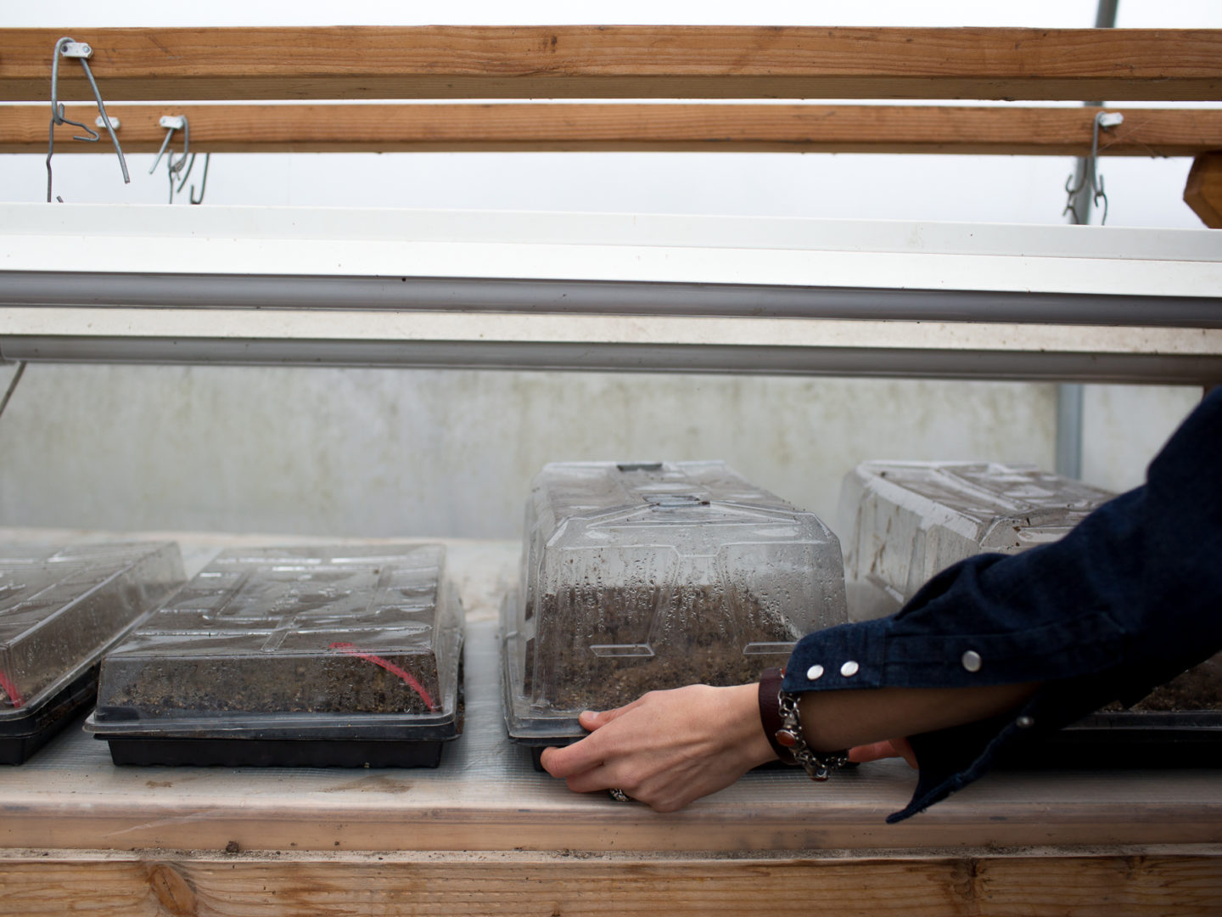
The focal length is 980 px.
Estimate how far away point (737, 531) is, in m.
0.882
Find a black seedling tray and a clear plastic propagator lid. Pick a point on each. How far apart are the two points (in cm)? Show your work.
Black seedling tray: pixel (274, 751), depth ≈ 76.7 cm
Clear plastic propagator lid: pixel (296, 650), depth ≈ 79.3 cm
Difference in the image plane ≈ 7.4 cm
Depth difference = 79.3 − 76.7 = 2.6 cm
Distance = √(difference in the image plane² + depth difference²) = √(7.4² + 2.6²) = 7.8 cm
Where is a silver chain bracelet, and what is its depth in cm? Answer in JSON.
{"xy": [800, 746], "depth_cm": 66.4}
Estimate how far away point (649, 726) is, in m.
0.700
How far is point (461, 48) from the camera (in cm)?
77.8
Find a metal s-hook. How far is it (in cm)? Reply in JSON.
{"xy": [58, 107], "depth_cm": 79.5}
